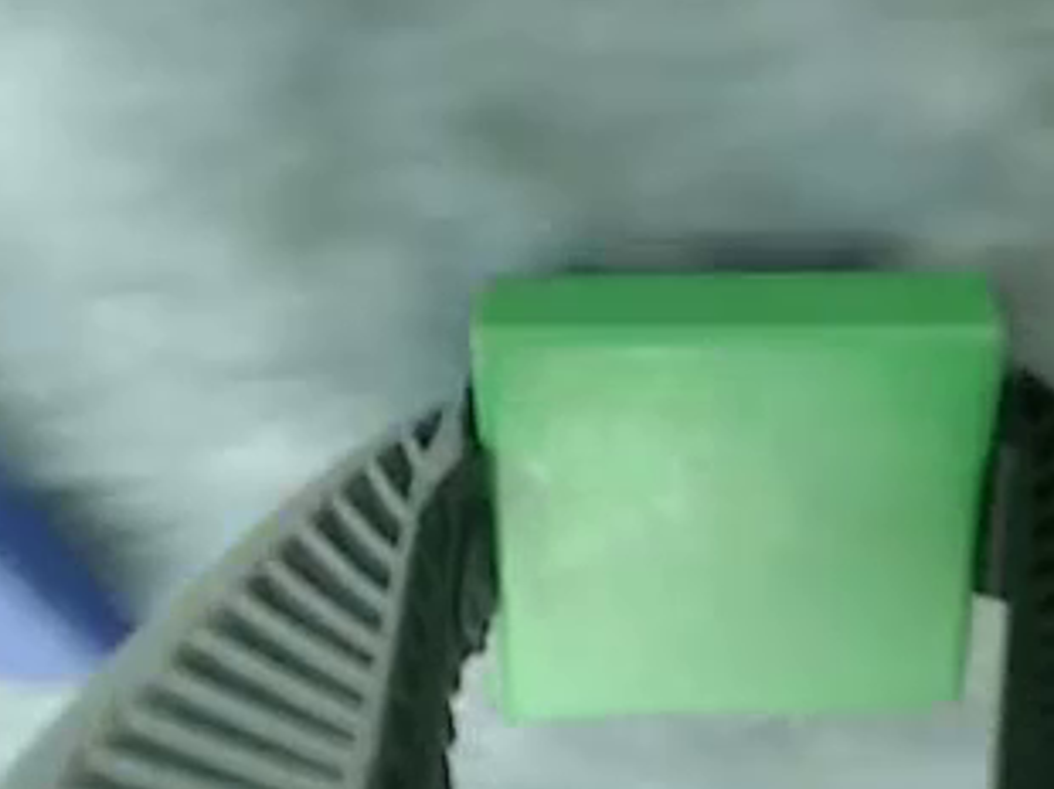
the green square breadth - 3.5 cm
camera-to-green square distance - 10.9 cm
